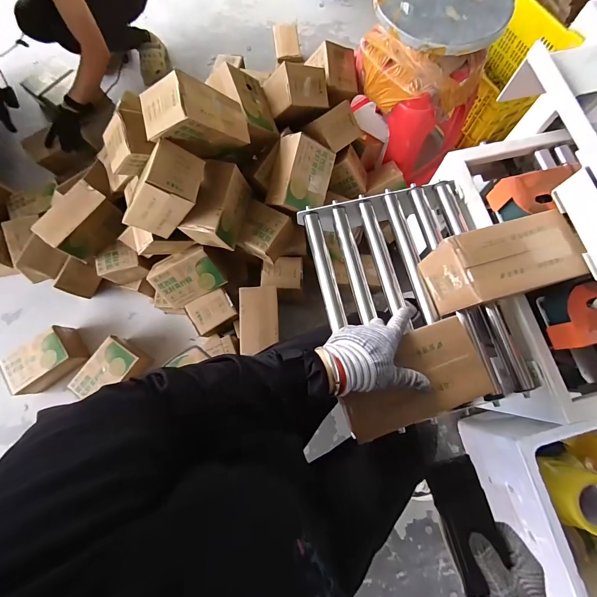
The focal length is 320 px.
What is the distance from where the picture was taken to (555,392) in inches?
20.35

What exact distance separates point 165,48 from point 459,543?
181.1 centimetres

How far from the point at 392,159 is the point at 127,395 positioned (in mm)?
915

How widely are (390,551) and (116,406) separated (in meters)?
1.015

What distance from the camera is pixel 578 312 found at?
479mm

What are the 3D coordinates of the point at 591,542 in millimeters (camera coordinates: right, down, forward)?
(720, 591, 809)

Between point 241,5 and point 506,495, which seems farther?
point 241,5

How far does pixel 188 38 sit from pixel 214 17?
0.148m

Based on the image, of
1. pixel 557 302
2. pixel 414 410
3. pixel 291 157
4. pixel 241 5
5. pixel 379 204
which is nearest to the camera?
pixel 414 410

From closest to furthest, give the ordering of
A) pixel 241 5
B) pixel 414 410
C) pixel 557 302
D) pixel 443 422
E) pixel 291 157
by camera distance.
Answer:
pixel 414 410 → pixel 557 302 → pixel 291 157 → pixel 443 422 → pixel 241 5

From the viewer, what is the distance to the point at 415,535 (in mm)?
947

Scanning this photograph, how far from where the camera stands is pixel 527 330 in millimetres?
539

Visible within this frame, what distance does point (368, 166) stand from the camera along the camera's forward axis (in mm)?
1028

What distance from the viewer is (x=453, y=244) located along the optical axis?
0.440 m

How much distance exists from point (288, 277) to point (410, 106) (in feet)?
1.847

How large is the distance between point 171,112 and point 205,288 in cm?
45.2

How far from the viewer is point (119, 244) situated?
937 millimetres

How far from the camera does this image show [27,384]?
955mm

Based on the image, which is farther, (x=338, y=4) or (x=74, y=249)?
(x=338, y=4)

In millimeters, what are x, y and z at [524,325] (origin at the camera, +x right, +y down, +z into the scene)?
(391, 44, 544)

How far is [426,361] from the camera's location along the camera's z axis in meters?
0.408

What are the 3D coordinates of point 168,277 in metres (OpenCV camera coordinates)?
(-0.348, -0.063, 0.879)

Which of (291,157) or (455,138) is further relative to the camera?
(455,138)
